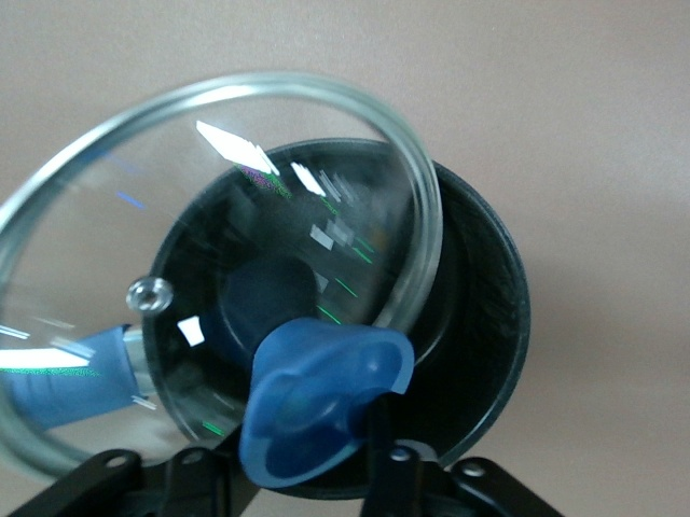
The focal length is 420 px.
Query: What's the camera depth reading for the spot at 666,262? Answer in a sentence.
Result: Seen from the camera, the spot at 666,262 lies at a depth of 10.4 in.
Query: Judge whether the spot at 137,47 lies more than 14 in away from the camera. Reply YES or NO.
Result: NO
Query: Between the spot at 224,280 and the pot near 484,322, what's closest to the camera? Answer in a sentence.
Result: Of the pot near 484,322 and the spot at 224,280, the one nearer the lens is the spot at 224,280.
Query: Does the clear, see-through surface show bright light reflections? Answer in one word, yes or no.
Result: Yes
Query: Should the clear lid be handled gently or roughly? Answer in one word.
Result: Gently
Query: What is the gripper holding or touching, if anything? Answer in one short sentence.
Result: The gripper is holding the blue knob of a clear lid.
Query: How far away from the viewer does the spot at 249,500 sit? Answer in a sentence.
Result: The spot at 249,500 appears at a camera distance of 5.0 in.
